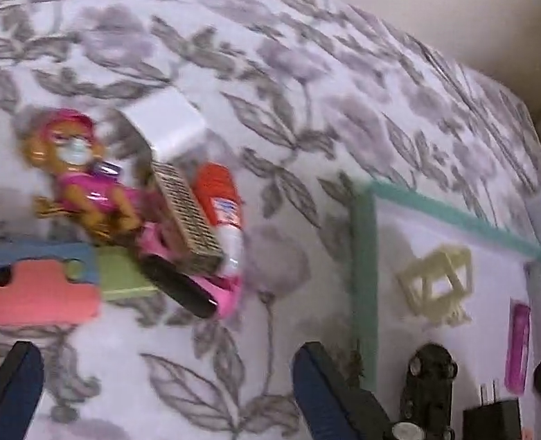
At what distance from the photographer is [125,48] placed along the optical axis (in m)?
0.292

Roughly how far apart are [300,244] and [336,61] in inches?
8.01

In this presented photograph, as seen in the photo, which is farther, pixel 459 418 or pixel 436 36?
pixel 436 36

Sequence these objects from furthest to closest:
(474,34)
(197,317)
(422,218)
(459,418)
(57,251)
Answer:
(474,34), (422,218), (459,418), (197,317), (57,251)

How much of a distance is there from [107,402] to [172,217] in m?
0.100

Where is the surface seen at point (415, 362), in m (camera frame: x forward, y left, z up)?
(0.243, -0.094, -0.085)

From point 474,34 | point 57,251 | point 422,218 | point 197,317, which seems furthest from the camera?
point 474,34

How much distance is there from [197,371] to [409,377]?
132mm

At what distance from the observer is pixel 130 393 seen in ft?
0.632

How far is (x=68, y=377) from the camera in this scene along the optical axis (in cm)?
18.3

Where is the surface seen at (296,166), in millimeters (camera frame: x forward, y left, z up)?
(302, -19, 38)

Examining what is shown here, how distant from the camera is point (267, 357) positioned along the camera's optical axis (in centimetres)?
23.1

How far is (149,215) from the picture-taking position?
0.736ft

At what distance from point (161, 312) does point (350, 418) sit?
153 mm

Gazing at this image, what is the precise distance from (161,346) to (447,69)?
1.535ft

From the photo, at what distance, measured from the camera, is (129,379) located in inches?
7.69

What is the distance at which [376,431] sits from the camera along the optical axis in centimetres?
8.2

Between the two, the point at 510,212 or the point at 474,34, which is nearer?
the point at 510,212

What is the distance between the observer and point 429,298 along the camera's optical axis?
270 mm

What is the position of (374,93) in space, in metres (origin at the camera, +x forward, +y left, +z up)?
(0.382, -0.102, 0.117)

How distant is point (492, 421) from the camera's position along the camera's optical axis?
0.777 feet

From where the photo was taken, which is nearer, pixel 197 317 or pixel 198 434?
pixel 198 434

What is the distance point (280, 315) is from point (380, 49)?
32.5cm
